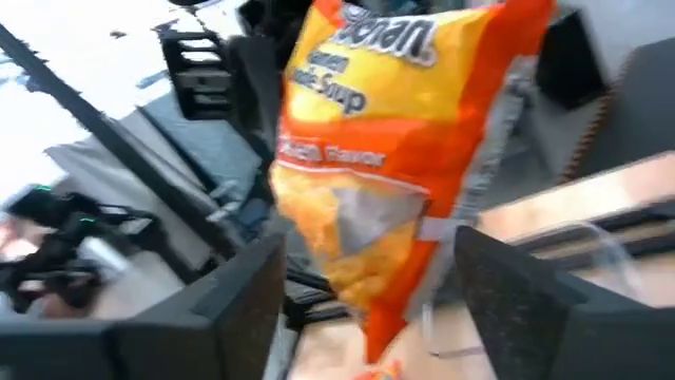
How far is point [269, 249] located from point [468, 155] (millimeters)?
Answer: 76 mm
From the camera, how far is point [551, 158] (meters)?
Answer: 1.799 m
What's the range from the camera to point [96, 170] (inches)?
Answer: 86.8 in
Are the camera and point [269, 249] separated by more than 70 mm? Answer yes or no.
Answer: yes
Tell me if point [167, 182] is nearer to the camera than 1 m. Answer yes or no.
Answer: yes
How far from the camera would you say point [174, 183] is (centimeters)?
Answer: 64.9 cm
